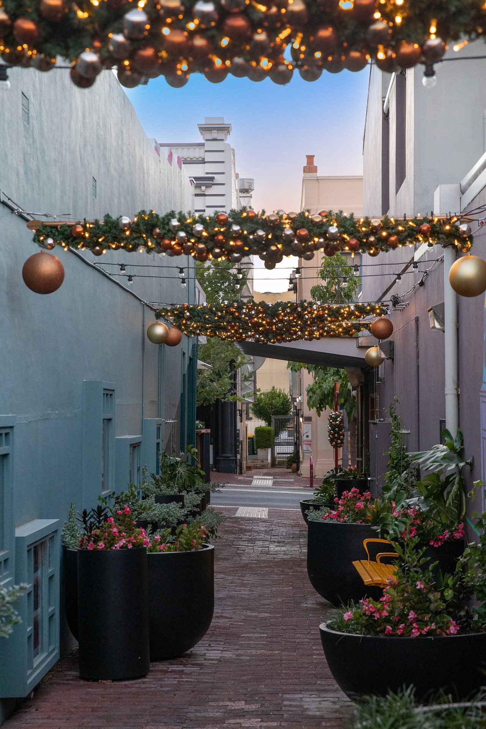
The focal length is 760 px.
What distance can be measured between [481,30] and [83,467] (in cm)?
559

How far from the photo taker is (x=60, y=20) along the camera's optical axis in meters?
2.51

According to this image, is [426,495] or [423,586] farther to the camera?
[426,495]

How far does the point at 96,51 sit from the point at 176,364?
12396mm

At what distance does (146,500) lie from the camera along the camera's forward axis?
9.19m

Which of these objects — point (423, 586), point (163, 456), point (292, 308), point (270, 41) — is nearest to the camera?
point (270, 41)

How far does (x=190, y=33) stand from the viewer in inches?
97.8

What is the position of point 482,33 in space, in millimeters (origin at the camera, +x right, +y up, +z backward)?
(795, 1101, -2541)

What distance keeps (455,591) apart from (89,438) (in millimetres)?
3742

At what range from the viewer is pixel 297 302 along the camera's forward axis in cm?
924

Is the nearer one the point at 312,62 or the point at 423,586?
the point at 312,62

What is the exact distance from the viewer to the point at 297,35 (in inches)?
102

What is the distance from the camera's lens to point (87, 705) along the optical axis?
17.0ft

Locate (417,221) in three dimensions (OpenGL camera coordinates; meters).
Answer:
(1.22, 1.00, -5.35)

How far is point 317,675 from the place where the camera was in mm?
5895

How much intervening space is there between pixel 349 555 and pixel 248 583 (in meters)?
2.38

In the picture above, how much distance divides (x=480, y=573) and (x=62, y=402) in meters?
3.59

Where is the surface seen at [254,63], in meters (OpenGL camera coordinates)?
(0.04, 1.04, -2.65)

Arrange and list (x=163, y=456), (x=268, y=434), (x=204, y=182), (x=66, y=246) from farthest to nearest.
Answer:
(x=268, y=434) → (x=204, y=182) → (x=163, y=456) → (x=66, y=246)

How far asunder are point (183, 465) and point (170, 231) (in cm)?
755

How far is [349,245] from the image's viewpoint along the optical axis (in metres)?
5.25

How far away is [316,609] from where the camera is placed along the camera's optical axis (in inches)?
323

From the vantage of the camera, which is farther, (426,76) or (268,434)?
(268,434)
